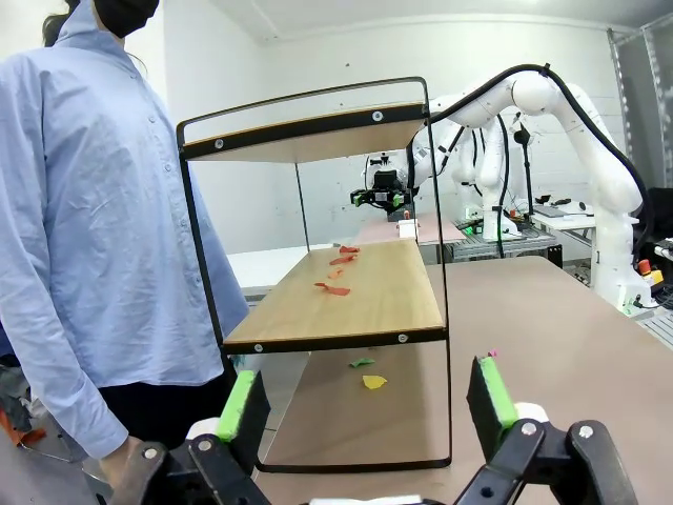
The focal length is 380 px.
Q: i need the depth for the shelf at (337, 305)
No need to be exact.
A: 39cm
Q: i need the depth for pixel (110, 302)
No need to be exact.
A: 42cm
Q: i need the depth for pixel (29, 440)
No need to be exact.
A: 157cm
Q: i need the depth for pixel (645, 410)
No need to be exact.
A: 32cm
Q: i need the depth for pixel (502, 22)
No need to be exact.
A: 308cm
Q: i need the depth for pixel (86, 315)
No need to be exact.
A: 40cm
